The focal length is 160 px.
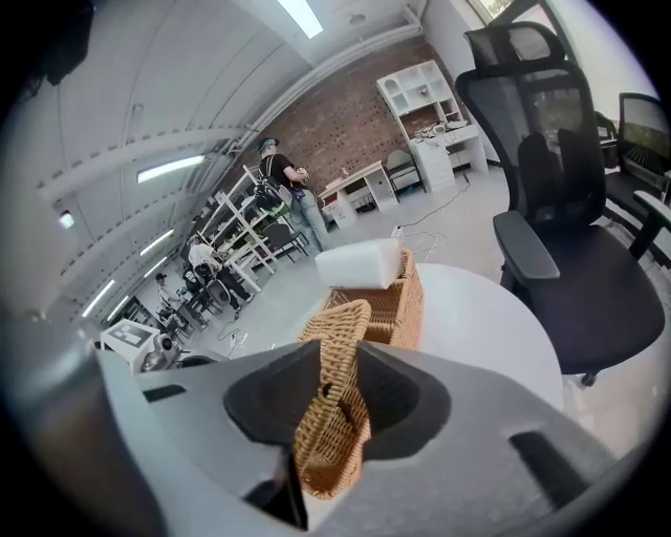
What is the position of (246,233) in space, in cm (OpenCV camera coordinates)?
(-236.1, -72.6, 377.1)

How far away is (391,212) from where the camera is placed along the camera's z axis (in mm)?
2400

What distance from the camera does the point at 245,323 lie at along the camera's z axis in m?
2.069

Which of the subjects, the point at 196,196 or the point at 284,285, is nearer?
the point at 284,285

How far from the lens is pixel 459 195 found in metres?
1.696

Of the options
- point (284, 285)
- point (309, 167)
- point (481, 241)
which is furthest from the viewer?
point (309, 167)

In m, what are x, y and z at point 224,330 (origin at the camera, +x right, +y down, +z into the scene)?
(-1.910, 1.193, 2.223)

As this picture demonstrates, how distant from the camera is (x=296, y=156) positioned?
2864 mm

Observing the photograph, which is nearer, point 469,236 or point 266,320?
point 469,236

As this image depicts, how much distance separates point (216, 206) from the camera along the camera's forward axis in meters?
3.360

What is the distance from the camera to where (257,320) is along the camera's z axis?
1977 millimetres

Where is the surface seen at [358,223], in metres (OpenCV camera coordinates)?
(0.380, -0.670, 2.778)

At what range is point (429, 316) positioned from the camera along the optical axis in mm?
226

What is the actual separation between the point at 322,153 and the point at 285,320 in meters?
3.005

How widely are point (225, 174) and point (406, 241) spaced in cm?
446.0

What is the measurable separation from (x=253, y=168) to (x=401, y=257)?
3.594m

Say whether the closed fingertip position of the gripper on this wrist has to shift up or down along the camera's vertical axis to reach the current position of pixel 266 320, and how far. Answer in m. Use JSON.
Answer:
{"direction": "down", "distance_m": 0.715}

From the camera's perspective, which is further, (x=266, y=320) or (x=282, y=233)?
(x=282, y=233)

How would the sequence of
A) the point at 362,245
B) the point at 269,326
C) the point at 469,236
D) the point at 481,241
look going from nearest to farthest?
the point at 362,245
the point at 481,241
the point at 469,236
the point at 269,326

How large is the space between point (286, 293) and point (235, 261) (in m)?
1.428

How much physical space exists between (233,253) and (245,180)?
5.160 feet

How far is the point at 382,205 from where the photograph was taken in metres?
2.660

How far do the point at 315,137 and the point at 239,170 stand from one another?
6.804ft

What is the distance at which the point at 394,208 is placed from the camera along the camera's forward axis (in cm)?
249.2

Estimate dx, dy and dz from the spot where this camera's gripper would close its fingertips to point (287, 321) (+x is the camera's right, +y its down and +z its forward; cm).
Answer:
(-53.2, 61.1, 151.6)

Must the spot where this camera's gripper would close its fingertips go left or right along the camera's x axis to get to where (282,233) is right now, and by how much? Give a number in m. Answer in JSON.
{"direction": "left", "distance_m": 0.895}

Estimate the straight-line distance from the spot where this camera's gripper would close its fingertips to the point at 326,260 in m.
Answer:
0.125
